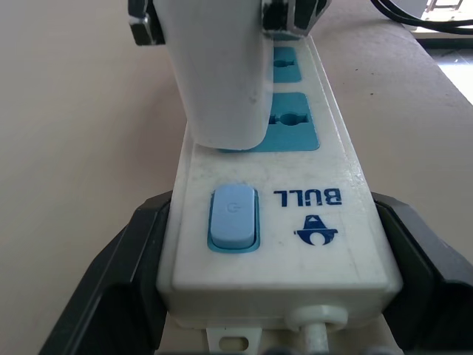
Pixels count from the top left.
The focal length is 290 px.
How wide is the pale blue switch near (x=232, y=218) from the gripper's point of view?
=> Approximately 1.1 centimeters.
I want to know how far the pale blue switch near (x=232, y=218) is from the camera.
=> 7.4 centimeters or so.
